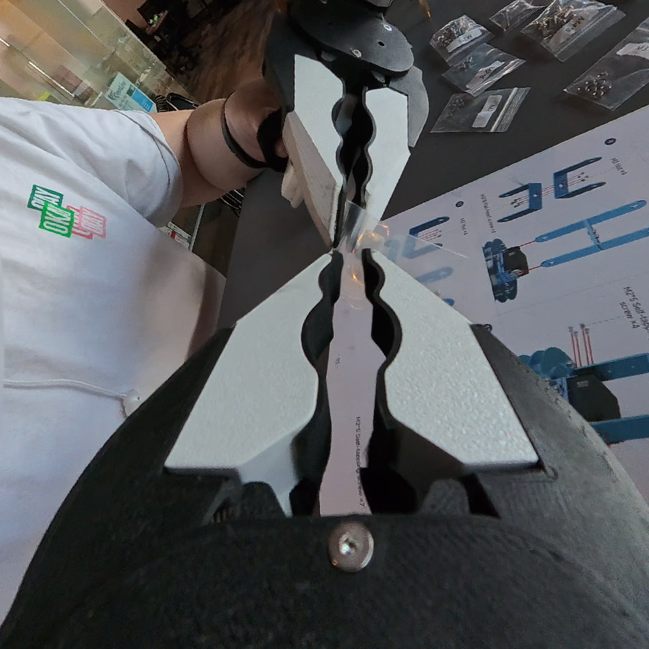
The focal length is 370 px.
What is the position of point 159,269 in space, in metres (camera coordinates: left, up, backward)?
(0.149, 0.053, -0.352)

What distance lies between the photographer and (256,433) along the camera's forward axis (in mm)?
73

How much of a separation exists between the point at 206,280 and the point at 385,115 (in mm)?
260

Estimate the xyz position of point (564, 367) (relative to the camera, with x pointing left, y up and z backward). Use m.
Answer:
(-0.097, -0.017, -0.145)

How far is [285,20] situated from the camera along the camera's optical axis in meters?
0.182

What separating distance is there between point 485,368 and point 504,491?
0.090 ft

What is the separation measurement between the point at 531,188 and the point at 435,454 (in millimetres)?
192

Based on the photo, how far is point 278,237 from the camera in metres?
0.330

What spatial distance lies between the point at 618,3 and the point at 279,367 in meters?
0.332

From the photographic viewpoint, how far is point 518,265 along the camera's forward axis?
0.590 feet

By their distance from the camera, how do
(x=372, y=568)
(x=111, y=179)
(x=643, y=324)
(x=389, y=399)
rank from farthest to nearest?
(x=111, y=179), (x=643, y=324), (x=389, y=399), (x=372, y=568)

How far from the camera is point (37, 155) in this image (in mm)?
314

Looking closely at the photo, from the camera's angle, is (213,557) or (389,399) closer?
(213,557)

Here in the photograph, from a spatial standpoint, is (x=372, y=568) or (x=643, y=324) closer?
(x=372, y=568)

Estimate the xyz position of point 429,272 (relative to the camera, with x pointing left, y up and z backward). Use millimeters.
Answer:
(-63, 32, -215)

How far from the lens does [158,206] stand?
0.395m

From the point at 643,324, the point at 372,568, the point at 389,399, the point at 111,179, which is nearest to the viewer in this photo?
the point at 372,568

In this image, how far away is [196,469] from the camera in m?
0.069

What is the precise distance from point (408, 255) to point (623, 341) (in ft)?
0.409

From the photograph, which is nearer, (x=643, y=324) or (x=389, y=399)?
(x=389, y=399)

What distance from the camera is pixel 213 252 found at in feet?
8.671

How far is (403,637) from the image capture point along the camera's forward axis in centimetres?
4.6

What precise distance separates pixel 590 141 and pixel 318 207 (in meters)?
0.164
